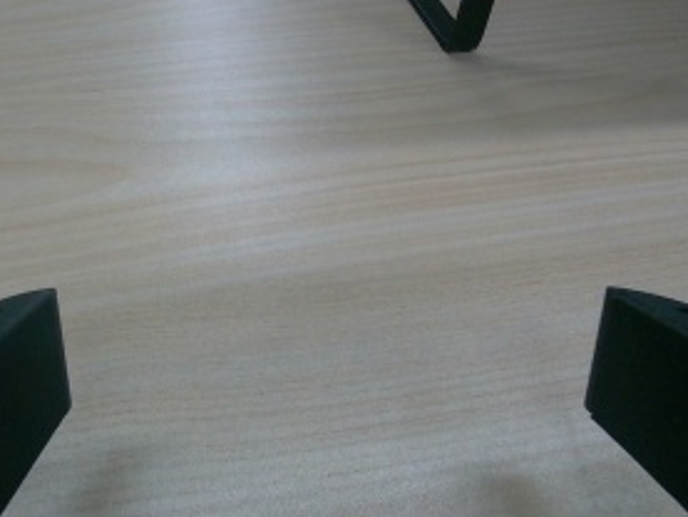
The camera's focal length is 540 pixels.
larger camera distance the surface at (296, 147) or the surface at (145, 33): surface at (145, 33)
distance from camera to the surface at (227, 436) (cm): 10.5
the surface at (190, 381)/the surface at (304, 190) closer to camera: surface at (190, 381)
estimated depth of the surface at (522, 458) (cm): 11.0
